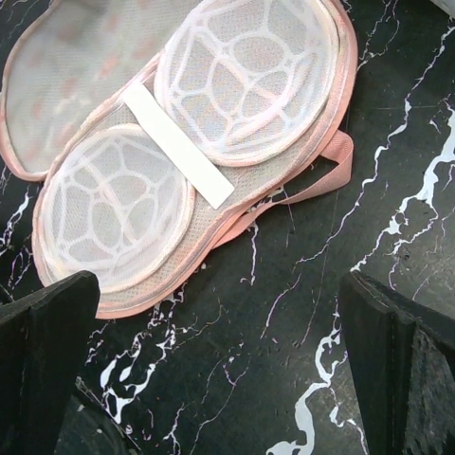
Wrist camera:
> How far off is the bag at [159, 199] from the hand's fingertips?
approximately 20.4 cm
